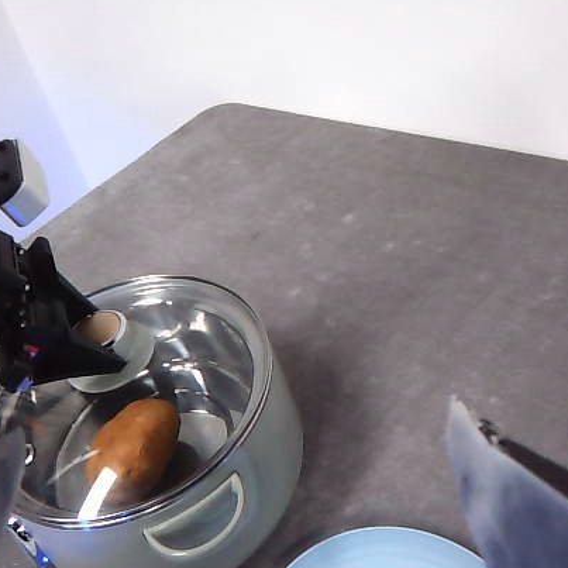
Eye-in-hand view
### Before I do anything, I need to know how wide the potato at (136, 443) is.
0.062 meters

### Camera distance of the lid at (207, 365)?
0.583 meters

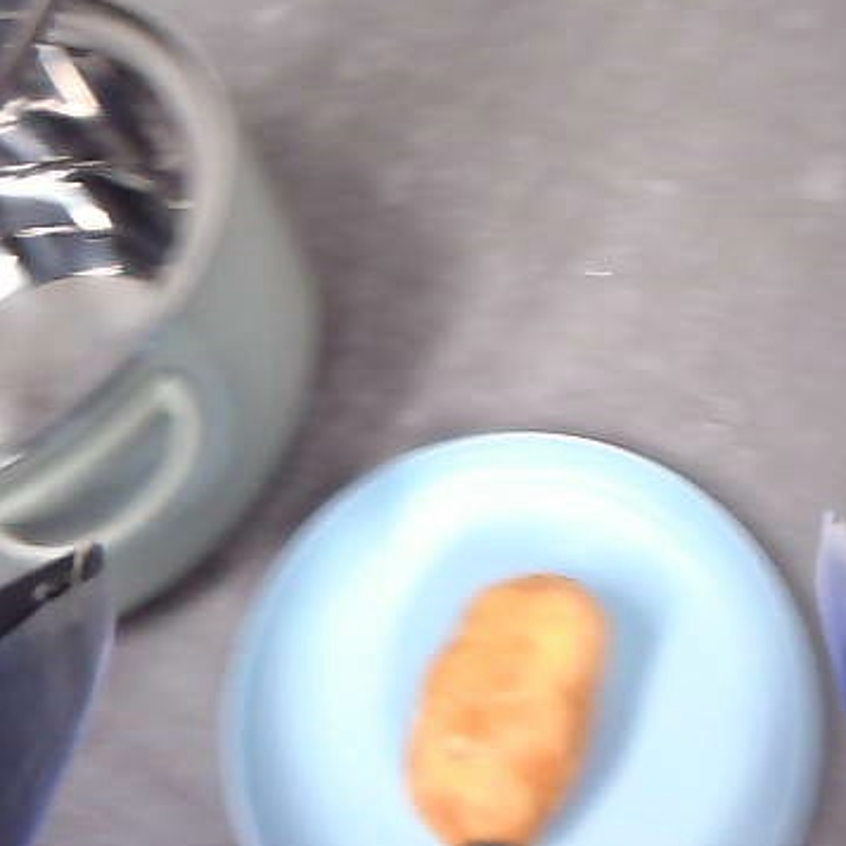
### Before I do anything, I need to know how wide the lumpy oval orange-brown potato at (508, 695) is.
0.053 meters

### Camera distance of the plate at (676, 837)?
0.358 meters

